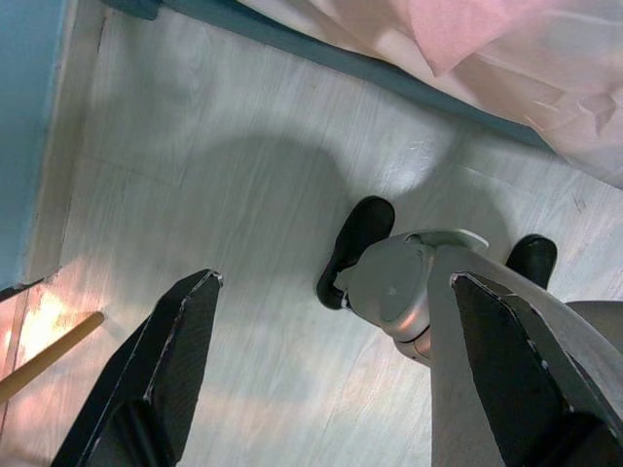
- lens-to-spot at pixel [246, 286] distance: 0.64 m
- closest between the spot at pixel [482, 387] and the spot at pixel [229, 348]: the spot at pixel [482, 387]
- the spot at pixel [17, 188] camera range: 0.51 m
